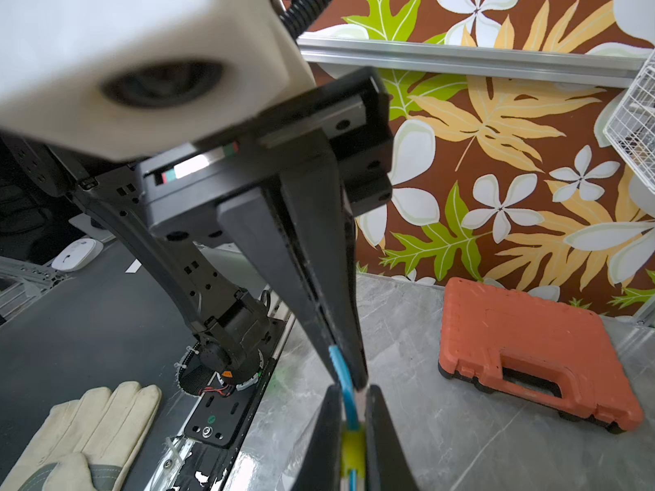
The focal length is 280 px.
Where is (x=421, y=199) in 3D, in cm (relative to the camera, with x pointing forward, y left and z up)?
(53.4, -18.9, 8.6)

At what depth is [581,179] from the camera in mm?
432

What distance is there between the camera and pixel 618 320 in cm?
51.5

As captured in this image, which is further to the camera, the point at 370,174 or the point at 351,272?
the point at 370,174

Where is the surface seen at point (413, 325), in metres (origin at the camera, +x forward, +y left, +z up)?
(0.527, -0.171, -0.145)

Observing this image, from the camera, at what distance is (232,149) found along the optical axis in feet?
0.341

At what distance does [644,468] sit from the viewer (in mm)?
338

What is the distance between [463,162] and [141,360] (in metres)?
0.639

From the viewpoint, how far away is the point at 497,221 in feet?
1.698

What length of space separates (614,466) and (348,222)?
530 millimetres

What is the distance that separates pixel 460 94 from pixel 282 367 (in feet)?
1.652

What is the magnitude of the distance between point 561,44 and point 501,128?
0.377 ft

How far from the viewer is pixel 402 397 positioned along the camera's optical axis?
0.427m

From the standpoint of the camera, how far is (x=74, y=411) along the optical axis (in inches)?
16.47

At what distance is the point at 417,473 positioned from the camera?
1.161 feet

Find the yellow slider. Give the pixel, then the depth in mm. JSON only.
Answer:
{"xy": [353, 451], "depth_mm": 80}

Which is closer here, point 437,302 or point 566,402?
point 566,402

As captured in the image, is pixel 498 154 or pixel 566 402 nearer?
pixel 566 402
